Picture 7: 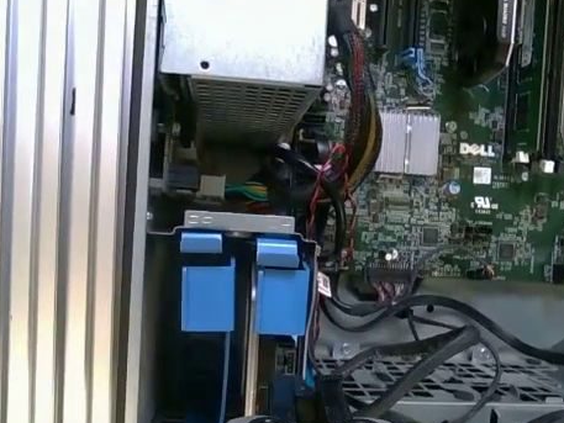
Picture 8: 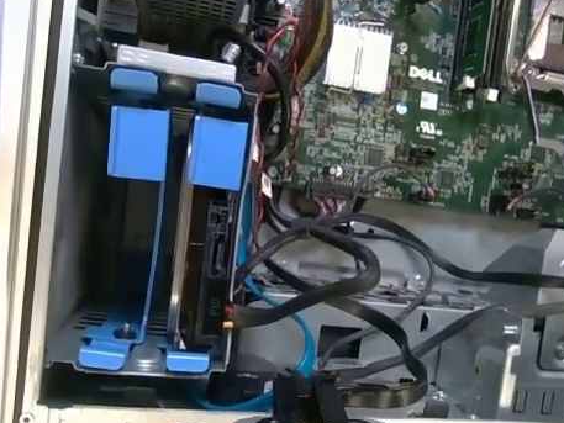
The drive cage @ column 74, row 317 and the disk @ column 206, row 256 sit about 9.3 cm from each other.
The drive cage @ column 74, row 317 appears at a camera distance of 23.7 cm.
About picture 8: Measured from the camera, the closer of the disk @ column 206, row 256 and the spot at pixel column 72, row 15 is the spot at pixel column 72, row 15.
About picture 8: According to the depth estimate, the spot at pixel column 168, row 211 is 21.0 cm from the camera.
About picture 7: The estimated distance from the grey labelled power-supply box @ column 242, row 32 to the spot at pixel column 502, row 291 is 28.6 cm.
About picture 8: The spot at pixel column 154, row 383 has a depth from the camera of 18.6 cm.
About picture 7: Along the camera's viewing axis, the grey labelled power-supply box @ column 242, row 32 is 18.9 cm out.
